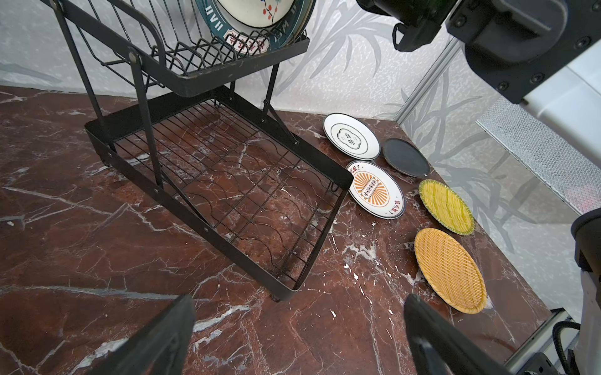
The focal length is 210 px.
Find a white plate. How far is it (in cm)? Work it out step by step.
Pixel: (376, 192)
Edges: (349, 164), (400, 215)
Size in the image = √((400 - 349)² + (215 - 164)²) = 72 px
True size ≈ 18.1 cm
Depth = focal length × true size / size in the image = 210 × 18.1 / 72 = 52.8 cm
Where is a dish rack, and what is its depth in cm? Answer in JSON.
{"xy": [216, 158], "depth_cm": 46.1}
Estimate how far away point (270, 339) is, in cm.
30.4
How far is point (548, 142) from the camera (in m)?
0.55
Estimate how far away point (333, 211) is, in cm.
42.8
